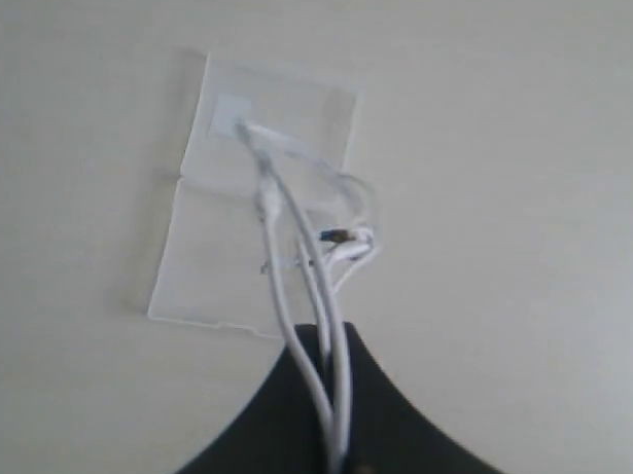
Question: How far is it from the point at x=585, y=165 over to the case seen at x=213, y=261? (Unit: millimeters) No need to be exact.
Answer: roughly 276 mm

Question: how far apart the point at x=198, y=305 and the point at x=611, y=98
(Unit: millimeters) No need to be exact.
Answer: roughly 338 mm

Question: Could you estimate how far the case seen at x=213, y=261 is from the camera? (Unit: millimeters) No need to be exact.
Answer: roughly 342 mm

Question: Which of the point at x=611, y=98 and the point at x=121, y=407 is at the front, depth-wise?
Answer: the point at x=121, y=407

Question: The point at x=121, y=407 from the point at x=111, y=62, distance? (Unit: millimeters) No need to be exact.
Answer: roughly 234 mm

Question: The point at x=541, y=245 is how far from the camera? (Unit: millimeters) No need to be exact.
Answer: roughly 363 mm

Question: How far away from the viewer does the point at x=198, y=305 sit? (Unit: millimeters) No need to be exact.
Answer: roughly 339 mm

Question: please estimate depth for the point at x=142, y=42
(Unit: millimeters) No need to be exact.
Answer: roughly 358 mm

